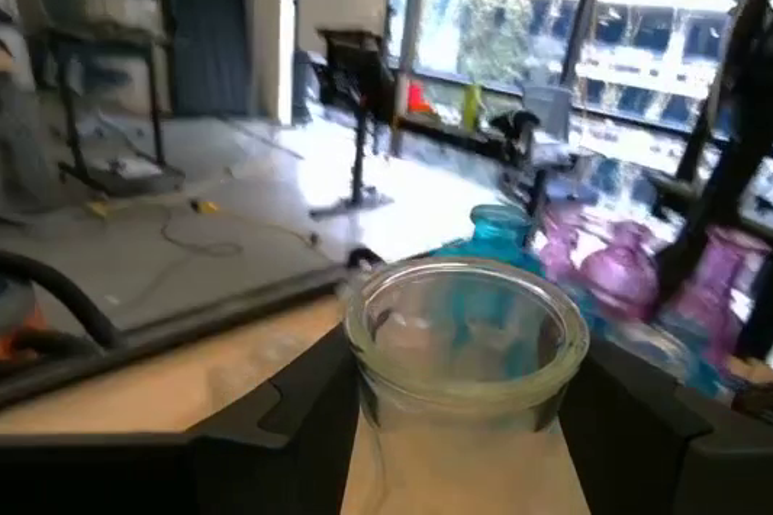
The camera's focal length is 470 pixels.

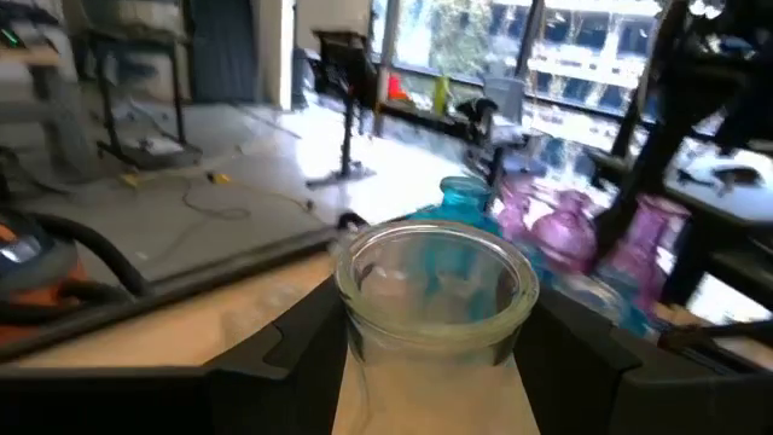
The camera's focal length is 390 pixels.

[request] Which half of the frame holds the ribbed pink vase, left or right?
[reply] right
